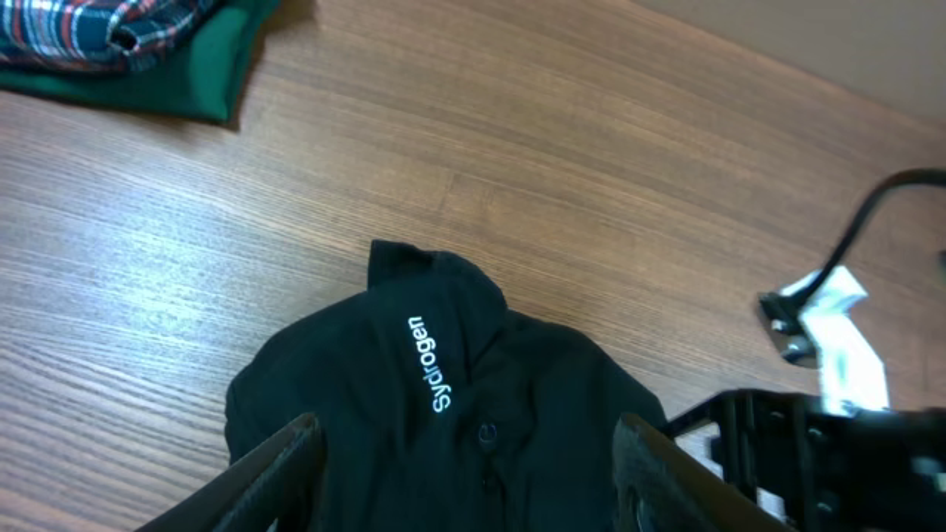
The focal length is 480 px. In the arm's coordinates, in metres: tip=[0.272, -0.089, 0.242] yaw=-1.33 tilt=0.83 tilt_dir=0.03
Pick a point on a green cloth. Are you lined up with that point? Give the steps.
Green cloth: pixel (192, 87)
Spot straight below the gripper: (391, 440)
Gap right in the image ≈ -0.163 m
Gap up in the image ≈ 0.244 m
Image right, in the arm's axes = (cos(yaw), sin(yaw)) = (cos(-1.33), sin(-1.33)) = (0.238, -0.971)
Image up, in the arm's axes = (-sin(yaw), cos(yaw)) = (0.971, 0.238)
Move = gap right × image right + gap up × image up = -0.163 × (0.238, -0.971) + 0.244 × (0.971, 0.238) = (0.198, 0.216) m
Goal = tip + move = (0.272, -0.089) + (0.198, 0.216) = (0.470, 0.127) m
Length of the move = √(0.198² + 0.216²) = 0.293 m
Lined up (within 0.02 m)? 0.293 ≥ 0.02, so no
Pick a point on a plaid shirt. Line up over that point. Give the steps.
Plaid shirt: pixel (77, 36)
Spot straight below the gripper: (391, 440)
Gap right in the image ≈ -0.215 m
Gap up in the image ≈ 0.238 m
Image right, in the arm's axes = (cos(yaw), sin(yaw)) = (cos(-1.33), sin(-1.33)) = (0.238, -0.971)
Image up, in the arm's axes = (-sin(yaw), cos(yaw)) = (0.971, 0.238)
Move = gap right × image right + gap up × image up = -0.215 × (0.238, -0.971) + 0.238 × (0.971, 0.238) = (0.180, 0.265) m
Goal = tip + move = (0.272, -0.089) + (0.180, 0.265) = (0.452, 0.176) m
Length of the move = √(0.180² + 0.265²) = 0.320 m
Lined up before moving (within 0.02 m)? 0.320 ≥ 0.02, so no
